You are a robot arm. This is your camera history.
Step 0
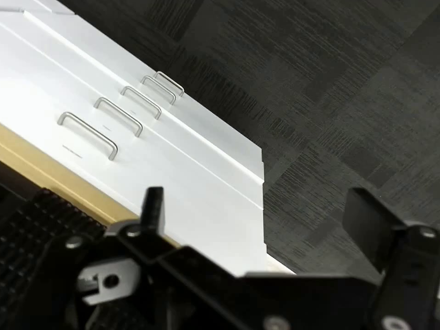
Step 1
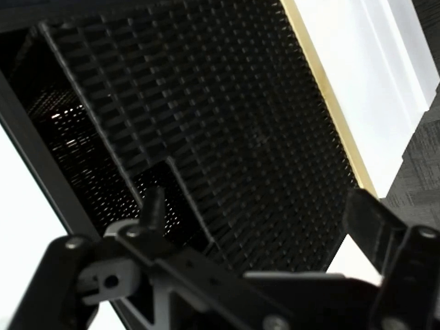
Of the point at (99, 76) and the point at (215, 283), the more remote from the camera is the point at (99, 76).
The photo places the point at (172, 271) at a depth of 8.7 cm.
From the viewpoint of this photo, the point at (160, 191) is 14.9 cm away.
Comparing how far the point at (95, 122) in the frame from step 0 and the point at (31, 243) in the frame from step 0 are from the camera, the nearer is the point at (31, 243) in the frame from step 0.
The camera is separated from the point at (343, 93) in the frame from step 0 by 124.0 cm.
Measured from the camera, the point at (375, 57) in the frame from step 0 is 118.7 cm away.
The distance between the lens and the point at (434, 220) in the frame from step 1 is 139.0 cm.
